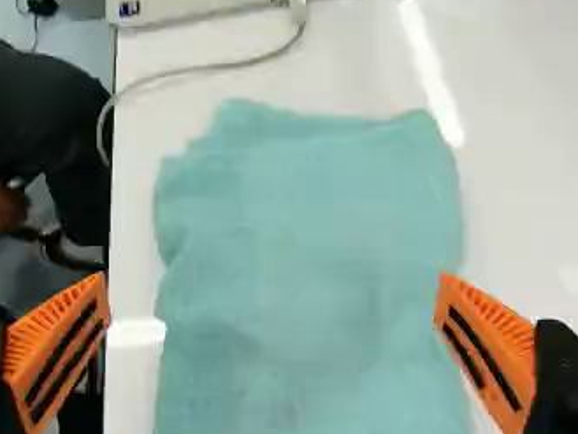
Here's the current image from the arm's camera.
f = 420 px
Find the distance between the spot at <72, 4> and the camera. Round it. Approximately 136 centimeters.
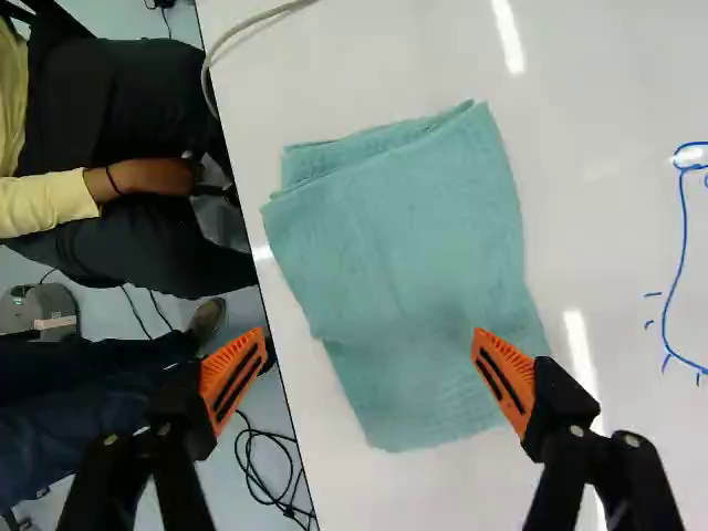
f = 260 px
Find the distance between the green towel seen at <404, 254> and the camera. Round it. Approximately 20 centimeters.
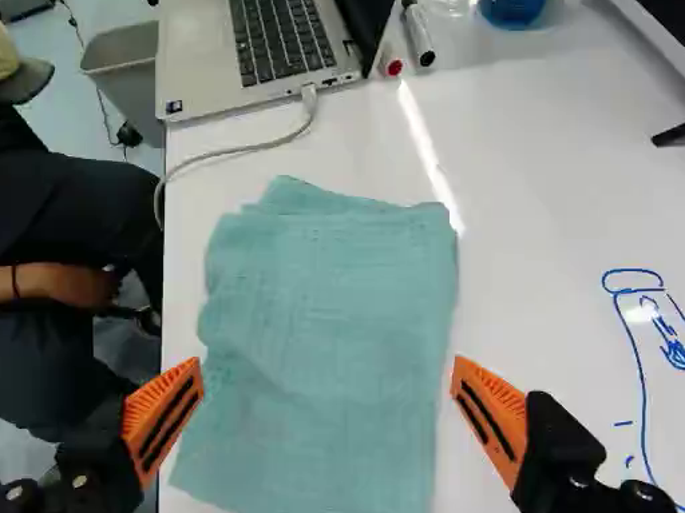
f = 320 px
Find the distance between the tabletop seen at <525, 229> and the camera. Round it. Approximately 27 centimeters.
